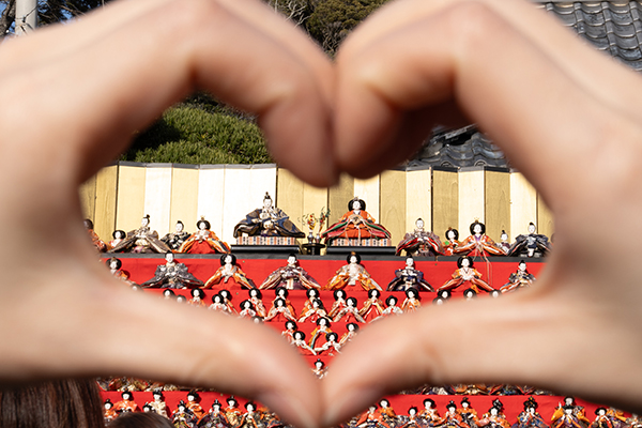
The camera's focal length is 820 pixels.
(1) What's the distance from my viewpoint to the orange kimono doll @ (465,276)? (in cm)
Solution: The depth of the orange kimono doll @ (465,276) is 441.2 centimetres.
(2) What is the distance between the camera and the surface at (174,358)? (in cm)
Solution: The distance between the lens and the surface at (174,358) is 187.9 centimetres.
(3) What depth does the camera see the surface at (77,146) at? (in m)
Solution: From the viewpoint of this photo, the surface at (77,146) is 1.867 metres away.
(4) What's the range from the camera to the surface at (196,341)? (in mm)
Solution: The camera sees the surface at (196,341) at a depth of 1878 millimetres.
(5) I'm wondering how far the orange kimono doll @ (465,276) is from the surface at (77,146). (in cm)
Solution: The segment joining the surface at (77,146) and the orange kimono doll @ (465,276) has a length of 291.4 centimetres.
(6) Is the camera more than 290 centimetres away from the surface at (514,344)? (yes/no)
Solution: No
